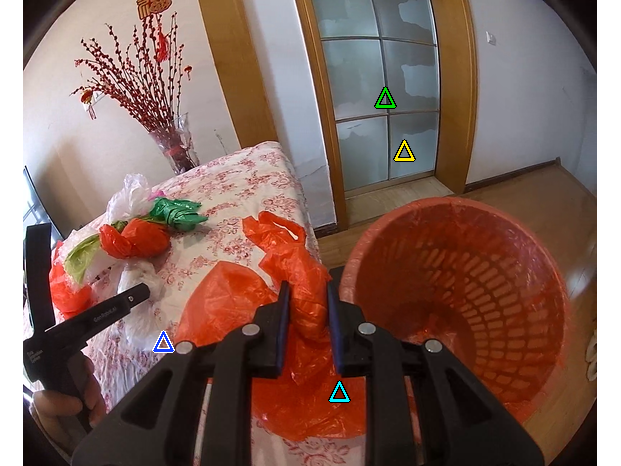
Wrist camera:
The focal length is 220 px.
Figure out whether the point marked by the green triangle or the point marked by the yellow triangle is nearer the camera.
point marked by the green triangle
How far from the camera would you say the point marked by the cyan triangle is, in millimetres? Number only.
92
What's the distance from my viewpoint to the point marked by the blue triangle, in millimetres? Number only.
165
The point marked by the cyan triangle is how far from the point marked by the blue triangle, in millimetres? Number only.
178
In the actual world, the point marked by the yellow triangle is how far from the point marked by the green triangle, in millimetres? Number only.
426
